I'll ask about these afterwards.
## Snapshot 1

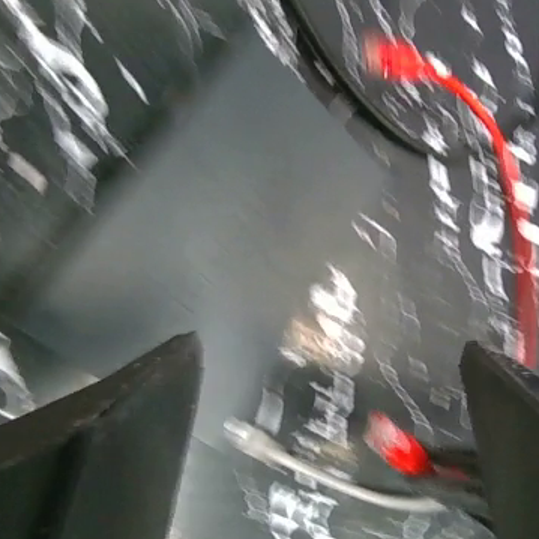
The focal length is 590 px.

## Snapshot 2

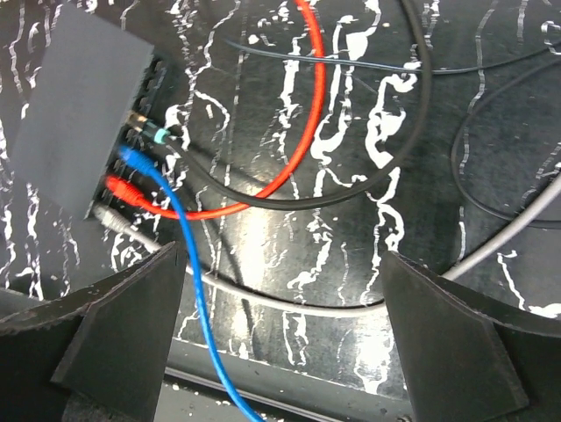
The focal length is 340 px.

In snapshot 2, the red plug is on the left.
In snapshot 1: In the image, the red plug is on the right.
